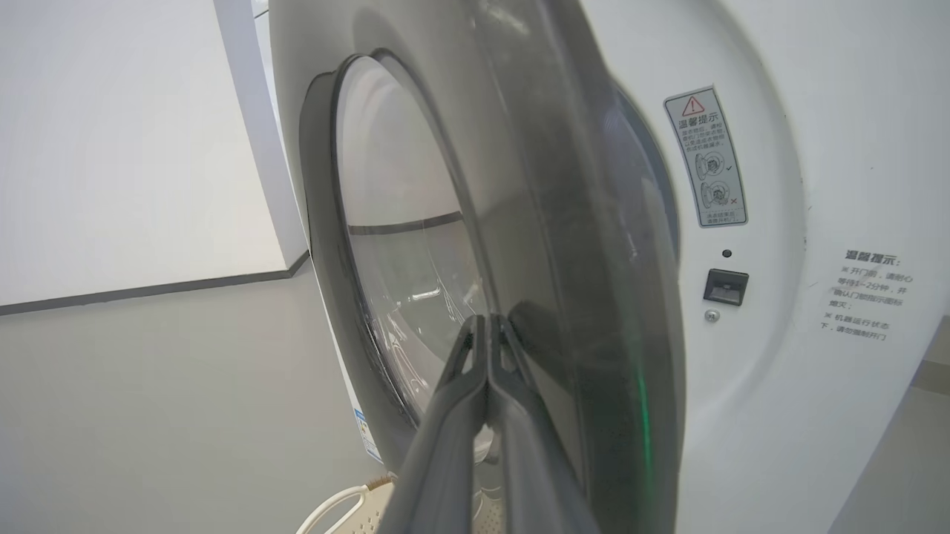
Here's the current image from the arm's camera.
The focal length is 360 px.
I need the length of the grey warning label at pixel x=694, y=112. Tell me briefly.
Looks like 7.6 cm.
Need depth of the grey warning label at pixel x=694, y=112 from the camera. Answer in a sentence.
It's about 19.4 cm away.
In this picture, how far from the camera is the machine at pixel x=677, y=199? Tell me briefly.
About 21.5 cm from the camera.
